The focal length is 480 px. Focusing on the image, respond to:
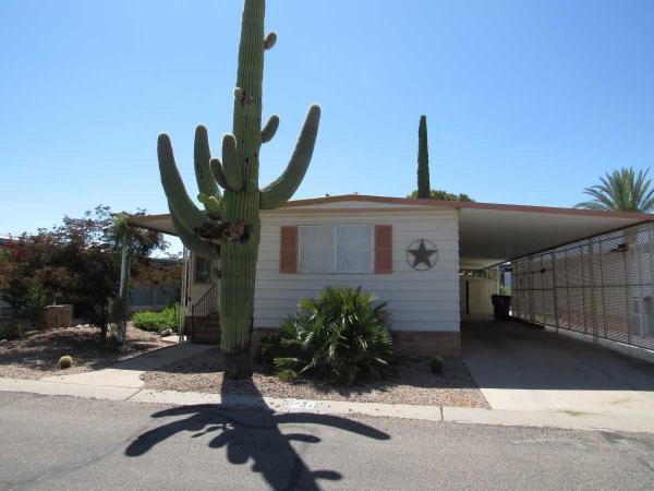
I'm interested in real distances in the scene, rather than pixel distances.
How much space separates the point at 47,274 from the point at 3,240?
5.80 metres

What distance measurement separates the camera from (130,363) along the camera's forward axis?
9.35 m

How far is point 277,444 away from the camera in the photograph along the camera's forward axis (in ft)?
16.2

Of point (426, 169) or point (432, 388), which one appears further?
point (426, 169)

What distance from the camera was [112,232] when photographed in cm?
1109

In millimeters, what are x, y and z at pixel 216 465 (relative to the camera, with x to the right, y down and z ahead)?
(-1009, 2003, 4352)

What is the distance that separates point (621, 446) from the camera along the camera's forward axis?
16.4 ft

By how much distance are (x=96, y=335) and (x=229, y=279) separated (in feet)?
23.1

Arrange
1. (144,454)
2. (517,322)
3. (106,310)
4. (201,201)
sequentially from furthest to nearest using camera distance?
(517,322), (106,310), (201,201), (144,454)

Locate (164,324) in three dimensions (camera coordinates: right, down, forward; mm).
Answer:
(-5185, 2515, 15180)

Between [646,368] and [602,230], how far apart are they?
356 centimetres

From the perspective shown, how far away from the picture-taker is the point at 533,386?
759 cm

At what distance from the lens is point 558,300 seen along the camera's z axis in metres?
14.7

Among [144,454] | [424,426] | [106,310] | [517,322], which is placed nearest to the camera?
[144,454]

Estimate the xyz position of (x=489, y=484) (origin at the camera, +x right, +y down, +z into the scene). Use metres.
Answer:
(1.37, 2.00, 4.00)

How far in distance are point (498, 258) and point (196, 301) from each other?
42.7 feet

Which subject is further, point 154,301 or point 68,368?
point 154,301

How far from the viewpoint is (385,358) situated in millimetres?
8133

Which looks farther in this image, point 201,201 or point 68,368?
point 68,368

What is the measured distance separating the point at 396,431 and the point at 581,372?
4923 millimetres

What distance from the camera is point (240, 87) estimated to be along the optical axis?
7770 millimetres

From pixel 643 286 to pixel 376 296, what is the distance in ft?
17.7

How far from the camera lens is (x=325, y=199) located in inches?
380
